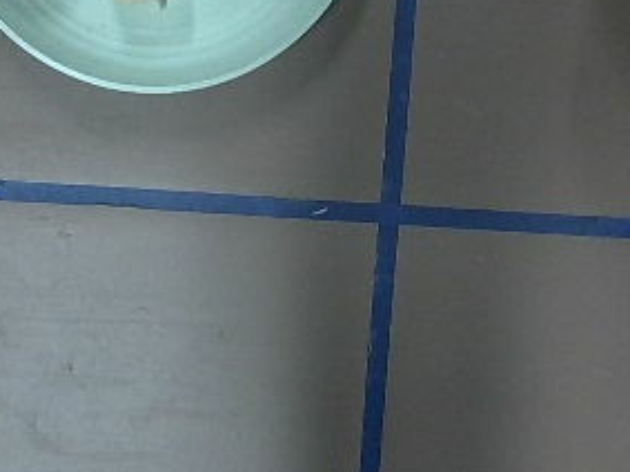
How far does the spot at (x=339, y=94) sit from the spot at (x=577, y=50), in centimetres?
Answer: Approximately 11.7 cm.
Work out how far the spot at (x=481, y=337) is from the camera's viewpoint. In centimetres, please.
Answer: 52.1 cm from the camera.
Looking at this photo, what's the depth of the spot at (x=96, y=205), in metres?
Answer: The spot at (x=96, y=205) sits about 0.497 m away.
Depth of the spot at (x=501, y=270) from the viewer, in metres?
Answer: Depth: 0.518 m.
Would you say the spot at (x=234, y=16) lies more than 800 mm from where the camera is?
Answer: No
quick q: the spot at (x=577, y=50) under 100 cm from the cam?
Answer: Yes
